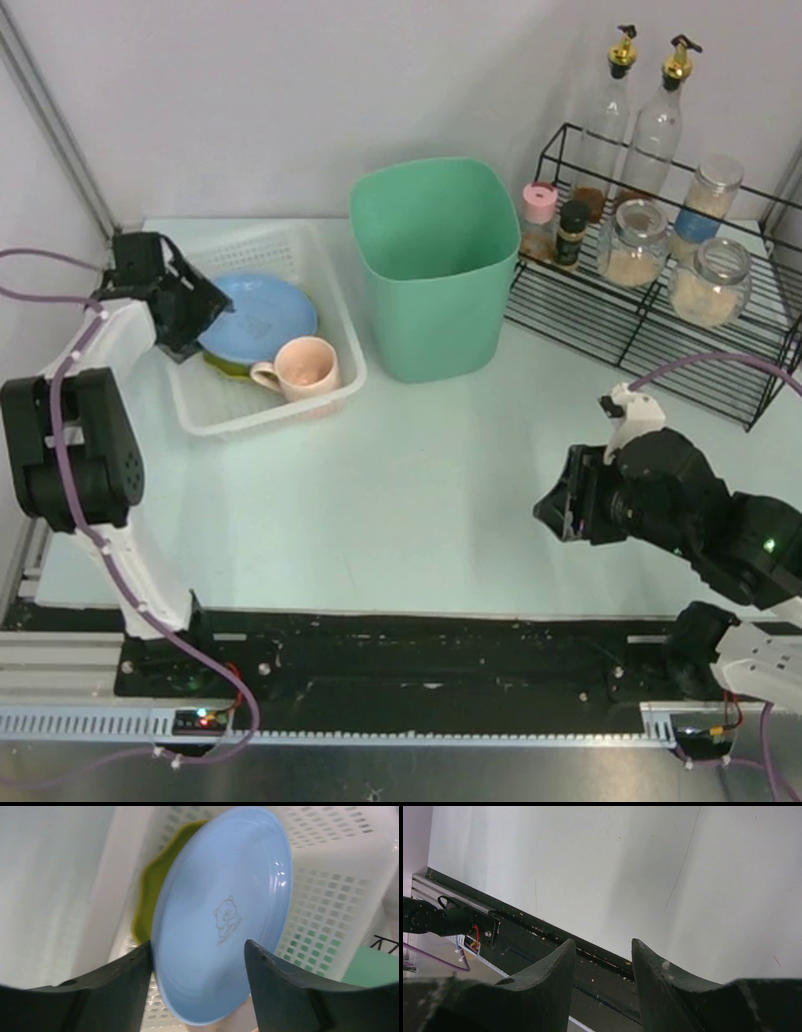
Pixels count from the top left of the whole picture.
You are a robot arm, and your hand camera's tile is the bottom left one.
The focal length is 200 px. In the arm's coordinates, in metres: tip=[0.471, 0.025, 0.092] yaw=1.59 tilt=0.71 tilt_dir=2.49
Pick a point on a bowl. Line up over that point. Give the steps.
Bowl: at (148, 900)
Spot straight below the gripper: (191, 938)
Gap right in the image ≈ -0.020 m
Gap up in the image ≈ 0.023 m
Image right, in the arm's axes = (cos(yaw), sin(yaw)) = (cos(1.59), sin(1.59)) = (-0.019, 1.000)
Image up, in the arm's axes = (-sin(yaw), cos(yaw)) = (-1.000, -0.019)
Move = gap right · image right + gap up · image up = -0.020 · (-0.019, 1.000) + 0.023 · (-1.000, -0.019) = (-0.023, -0.020) m
Goal = tip + move = (0.471, 0.025) + (-0.023, -0.020) = (0.448, 0.005) m
Length of the move = √((-0.023)² + (-0.020)²) = 0.030 m
Lined up to begin with (within 0.02 m)? 0.030 ≥ 0.02, so no
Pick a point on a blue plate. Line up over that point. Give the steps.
Blue plate: at (221, 923)
Spot straight below the gripper: (191, 938)
Gap right in the image ≈ 0.035 m
Gap up in the image ≈ 0.002 m
Image right, in the arm's axes = (cos(yaw), sin(yaw)) = (cos(1.59), sin(1.59)) = (-0.019, 1.000)
Image up, in the arm's axes = (-sin(yaw), cos(yaw)) = (-1.000, -0.019)
Move = gap right · image right + gap up · image up = 0.035 · (-0.019, 1.000) + 0.002 · (-1.000, -0.019) = (-0.003, 0.035) m
Goal = tip + move = (0.471, 0.025) + (-0.003, 0.035) = (0.468, 0.060) m
Length of the move = √((-0.003)² + 0.035²) = 0.035 m
Lined up to begin with (within 0.02 m)? 0.035 ≥ 0.02, so no
